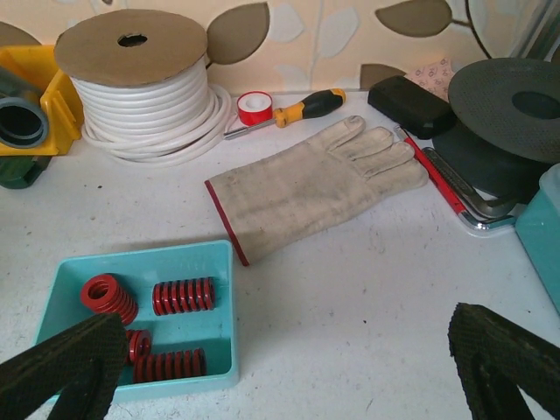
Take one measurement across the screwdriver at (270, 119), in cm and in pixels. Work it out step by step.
Physical span ~ 17.9 cm
Edges: (224, 135), (345, 95)
Apparent span = sqrt((345 - 224)**2 + (135 - 95)**2) = 127 px
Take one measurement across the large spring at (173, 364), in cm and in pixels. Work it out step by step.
Physical span ~ 5.5 cm
Edges: (133, 370), (205, 361)
Apparent span = sqrt((205 - 133)**2 + (370 - 361)**2) = 73 px
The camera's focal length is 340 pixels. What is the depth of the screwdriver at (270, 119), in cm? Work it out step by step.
Depth = focal length * physical span / apparent span = 340 * 17.9 / 127 = 47.9 cm
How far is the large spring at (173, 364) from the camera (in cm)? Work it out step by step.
Depth = focal length * physical span / apparent span = 340 * 5.5 / 73 = 25.6 cm
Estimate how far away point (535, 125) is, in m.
0.368
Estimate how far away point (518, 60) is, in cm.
44.3
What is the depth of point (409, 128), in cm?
45.3
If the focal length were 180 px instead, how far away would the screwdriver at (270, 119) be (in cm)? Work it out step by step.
Depth = focal length * physical span / apparent span = 180 * 17.9 / 127 = 25.4 cm
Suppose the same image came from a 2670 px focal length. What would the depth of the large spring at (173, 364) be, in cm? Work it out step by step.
Depth = focal length * physical span / apparent span = 2670 * 5.5 / 73 = 201.2 cm
